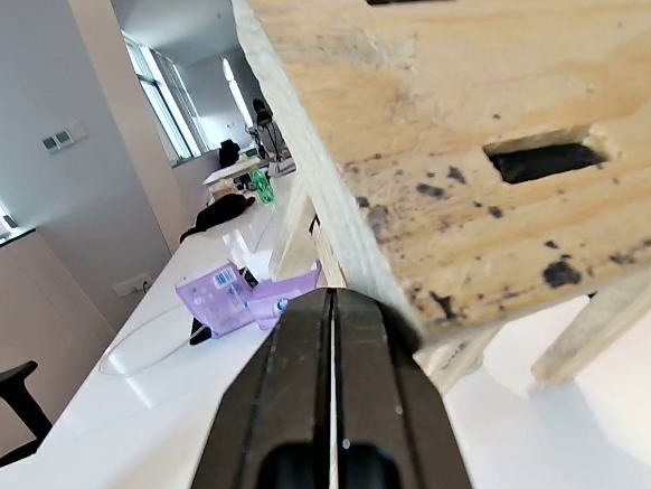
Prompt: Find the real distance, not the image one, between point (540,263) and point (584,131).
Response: Estimated: 45 millimetres.

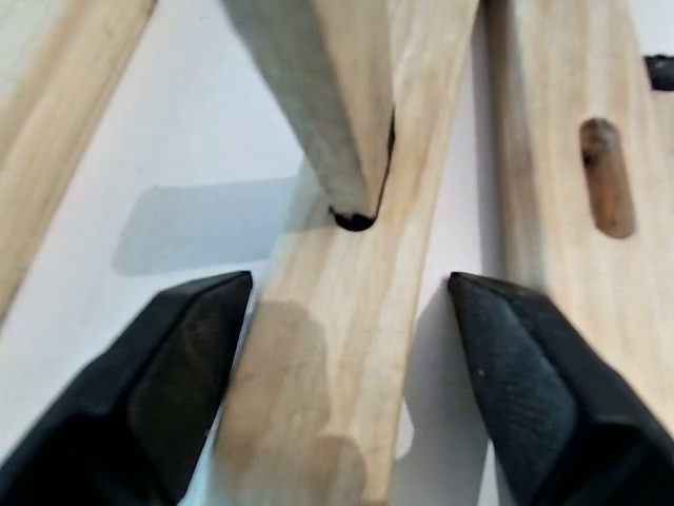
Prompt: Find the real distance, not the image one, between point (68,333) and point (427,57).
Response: Estimated: 148 millimetres.

